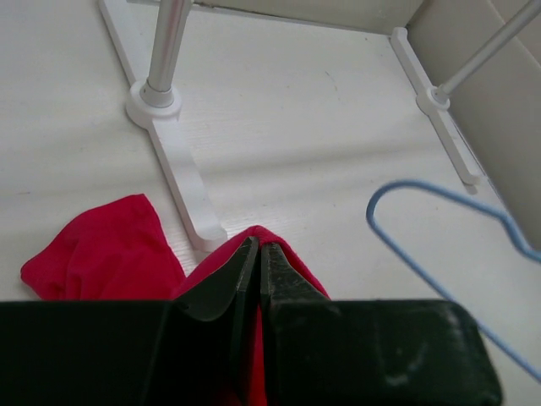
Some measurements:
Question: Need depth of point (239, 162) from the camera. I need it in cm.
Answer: 40.5 centimeters.

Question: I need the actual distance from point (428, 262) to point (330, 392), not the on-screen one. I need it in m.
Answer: 0.485 meters.

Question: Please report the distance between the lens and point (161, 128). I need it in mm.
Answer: 356 millimeters.

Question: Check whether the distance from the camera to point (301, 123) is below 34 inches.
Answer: Yes.

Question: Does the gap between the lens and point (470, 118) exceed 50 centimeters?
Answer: Yes.

